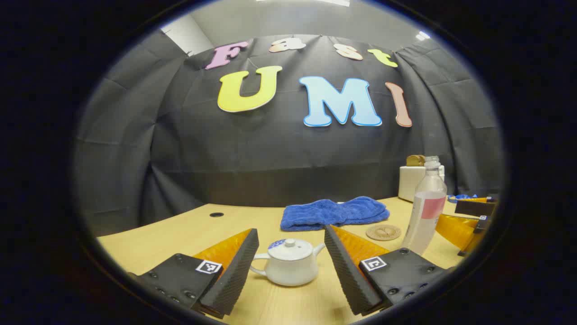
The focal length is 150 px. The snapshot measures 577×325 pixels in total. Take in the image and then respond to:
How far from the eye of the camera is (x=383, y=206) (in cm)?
38.1

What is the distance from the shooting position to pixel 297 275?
128 millimetres

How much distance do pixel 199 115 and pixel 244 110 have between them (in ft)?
0.88

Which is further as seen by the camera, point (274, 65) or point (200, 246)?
point (274, 65)

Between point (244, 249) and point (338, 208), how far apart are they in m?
0.40

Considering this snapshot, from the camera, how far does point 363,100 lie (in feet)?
1.97

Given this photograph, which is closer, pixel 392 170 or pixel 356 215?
pixel 356 215

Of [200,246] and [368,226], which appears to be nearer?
[200,246]

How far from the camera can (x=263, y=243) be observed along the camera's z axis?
0.977 feet

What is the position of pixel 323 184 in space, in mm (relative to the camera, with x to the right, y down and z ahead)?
(158, 91, 605)

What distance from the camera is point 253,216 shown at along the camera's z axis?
1.601 ft

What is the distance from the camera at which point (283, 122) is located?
616mm

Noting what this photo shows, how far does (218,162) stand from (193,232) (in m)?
0.39

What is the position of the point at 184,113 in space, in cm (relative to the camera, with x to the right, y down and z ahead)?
(-59.6, -34.7, 62.7)

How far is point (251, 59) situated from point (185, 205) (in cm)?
107.5

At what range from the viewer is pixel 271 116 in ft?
2.03

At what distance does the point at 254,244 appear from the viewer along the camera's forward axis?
4.31 inches

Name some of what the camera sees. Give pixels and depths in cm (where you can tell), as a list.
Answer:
- wooden table (180, 234): 27.7 cm
- blue towel (333, 212): 40.3 cm
- teapot (288, 268)
- round coaster (383, 232): 26.7 cm
